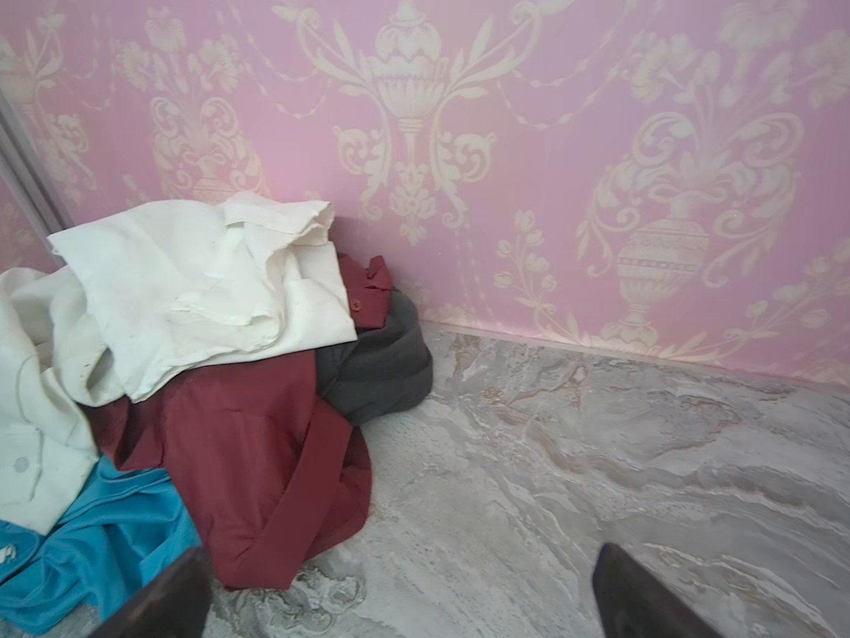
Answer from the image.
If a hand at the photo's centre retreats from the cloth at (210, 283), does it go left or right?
right
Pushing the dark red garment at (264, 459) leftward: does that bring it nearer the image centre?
no
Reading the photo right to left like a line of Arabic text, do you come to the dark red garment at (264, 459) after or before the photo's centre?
after
